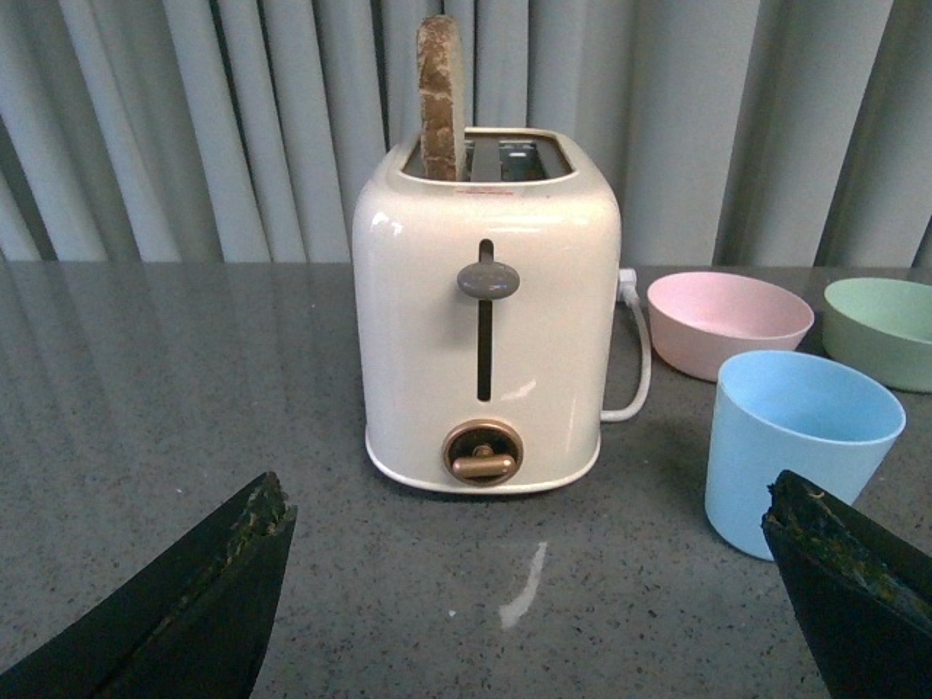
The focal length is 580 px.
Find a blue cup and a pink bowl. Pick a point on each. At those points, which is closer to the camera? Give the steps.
Blue cup: at (804, 414), depth ≈ 29.8 cm
Pink bowl: at (709, 316), depth ≈ 48.8 cm
Depths: 29.8 < 48.8
Answer: blue cup
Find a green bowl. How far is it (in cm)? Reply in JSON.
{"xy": [871, 328], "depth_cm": 40.0}
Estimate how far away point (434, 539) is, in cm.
28.9
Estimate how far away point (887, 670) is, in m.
0.074
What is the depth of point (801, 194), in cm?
58.8
